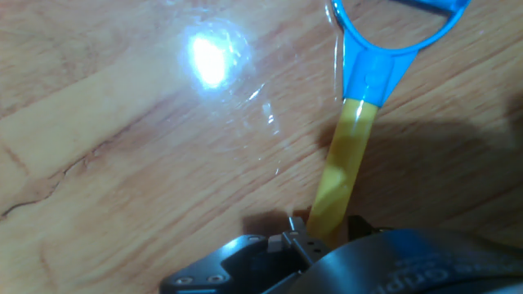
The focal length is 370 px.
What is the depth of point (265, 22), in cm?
21.9
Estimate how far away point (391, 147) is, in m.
0.228
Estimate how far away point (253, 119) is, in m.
0.227
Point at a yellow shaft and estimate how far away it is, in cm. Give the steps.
Position in the image: (358, 113)
Opposite edges: (325, 167), (355, 176)
Size in the image = sqrt((355 - 325)^2 + (176 - 167)^2) = 31 px
Actual size: about 1.8 cm
Depth = focal length * actual size / size in the image = 370 * 1.8 / 31 = 21.5 cm
